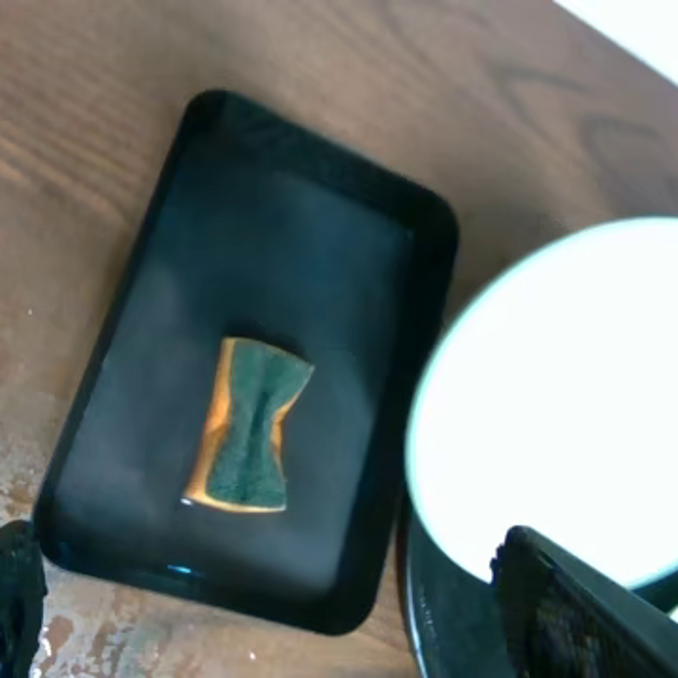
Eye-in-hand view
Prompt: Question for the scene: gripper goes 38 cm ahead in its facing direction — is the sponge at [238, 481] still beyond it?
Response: No

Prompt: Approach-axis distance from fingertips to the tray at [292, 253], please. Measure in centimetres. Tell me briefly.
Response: 30.3 cm.

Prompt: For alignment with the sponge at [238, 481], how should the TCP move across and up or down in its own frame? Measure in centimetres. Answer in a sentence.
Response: Go 1.7 cm to the left and 13.9 cm down.

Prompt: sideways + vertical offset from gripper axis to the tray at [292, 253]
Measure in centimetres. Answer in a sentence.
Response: The alignment correction needed for the tray at [292, 253] in the gripper's frame is 1.4 cm to the right and 5.0 cm down.

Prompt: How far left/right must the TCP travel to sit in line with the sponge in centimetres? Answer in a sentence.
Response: I'd say 1.7 cm to the left.

